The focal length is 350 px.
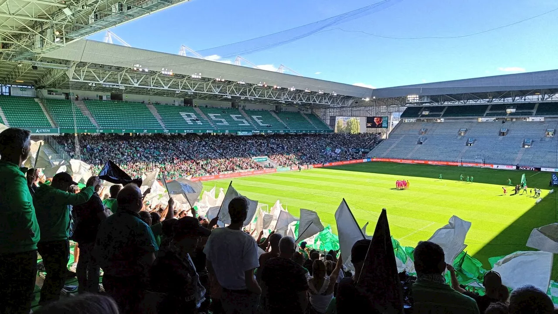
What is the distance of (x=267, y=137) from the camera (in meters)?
52.9

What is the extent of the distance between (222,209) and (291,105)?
171 feet

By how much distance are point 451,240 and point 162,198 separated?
34.6 ft

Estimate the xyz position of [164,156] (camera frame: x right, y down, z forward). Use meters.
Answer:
(-12.14, -0.07, 36.88)

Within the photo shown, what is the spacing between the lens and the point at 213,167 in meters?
37.4

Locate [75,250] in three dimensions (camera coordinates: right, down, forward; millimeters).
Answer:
(-3972, 1818, 6789)

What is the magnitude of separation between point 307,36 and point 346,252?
45.8 ft

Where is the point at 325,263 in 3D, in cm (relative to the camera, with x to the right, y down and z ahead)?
(69, 158, 515)

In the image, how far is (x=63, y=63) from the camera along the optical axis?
25.7 m

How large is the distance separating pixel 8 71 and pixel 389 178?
108ft

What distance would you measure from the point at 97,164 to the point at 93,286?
29488 mm

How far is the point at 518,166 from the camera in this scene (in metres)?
40.7

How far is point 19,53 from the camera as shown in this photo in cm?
1836

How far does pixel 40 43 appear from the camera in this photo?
1558 cm

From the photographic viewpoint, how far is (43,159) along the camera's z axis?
11.3m

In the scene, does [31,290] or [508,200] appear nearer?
[31,290]

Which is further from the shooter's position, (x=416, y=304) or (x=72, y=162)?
(x=72, y=162)

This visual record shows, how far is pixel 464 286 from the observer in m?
7.20

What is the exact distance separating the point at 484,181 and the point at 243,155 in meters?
26.4

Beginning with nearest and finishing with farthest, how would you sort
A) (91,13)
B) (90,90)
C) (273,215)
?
(273,215) → (91,13) → (90,90)

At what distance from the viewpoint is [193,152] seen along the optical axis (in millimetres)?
40312

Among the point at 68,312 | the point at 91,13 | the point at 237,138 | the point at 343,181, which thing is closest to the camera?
the point at 68,312

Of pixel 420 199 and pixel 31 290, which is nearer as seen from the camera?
pixel 31 290
